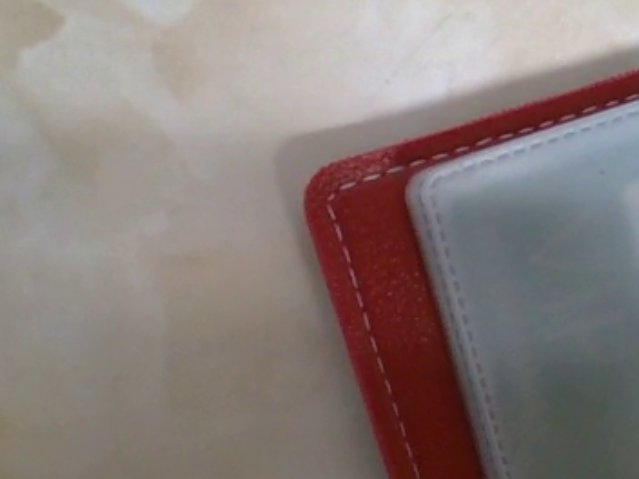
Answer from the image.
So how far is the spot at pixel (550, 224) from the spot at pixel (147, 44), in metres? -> 0.057m.
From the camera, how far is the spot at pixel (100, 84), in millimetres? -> 93mm.
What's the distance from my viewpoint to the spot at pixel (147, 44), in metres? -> 0.093m.
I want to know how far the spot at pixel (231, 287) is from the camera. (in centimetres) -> 9.5cm.
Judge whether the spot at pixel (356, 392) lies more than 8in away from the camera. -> Nope.
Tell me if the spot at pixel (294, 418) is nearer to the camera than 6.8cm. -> Nope.
